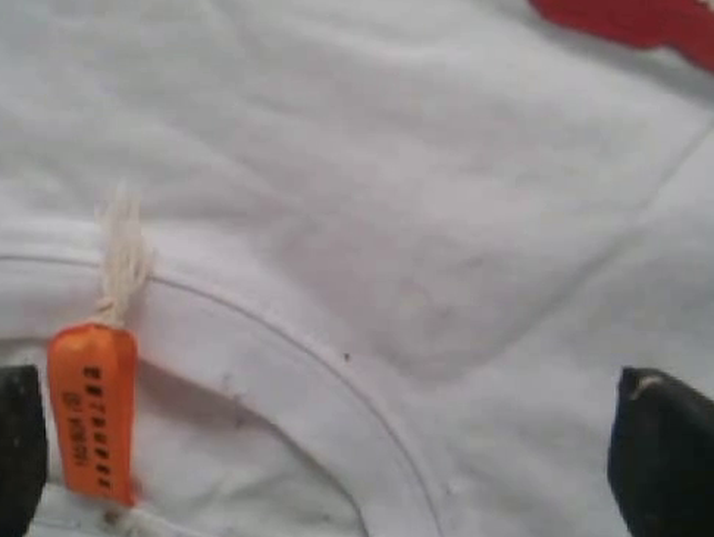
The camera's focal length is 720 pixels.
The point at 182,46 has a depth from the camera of 14 cm.
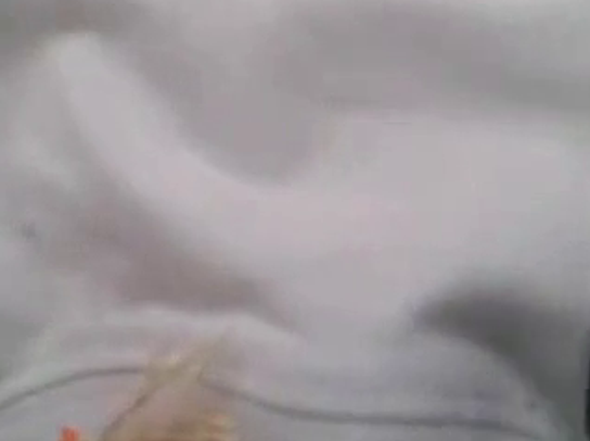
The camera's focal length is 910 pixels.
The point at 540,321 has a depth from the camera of 15 cm.
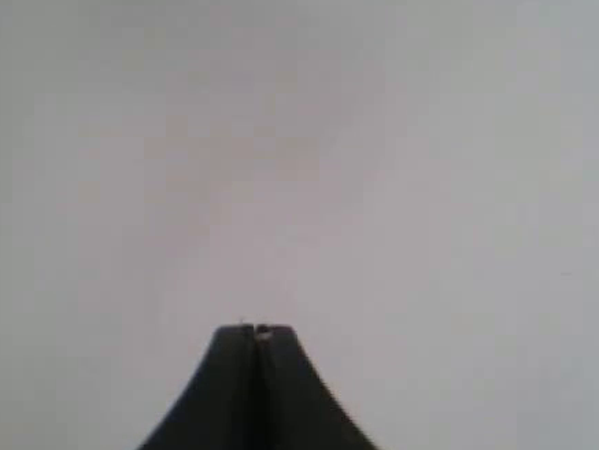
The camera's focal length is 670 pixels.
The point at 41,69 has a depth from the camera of 58 cm.
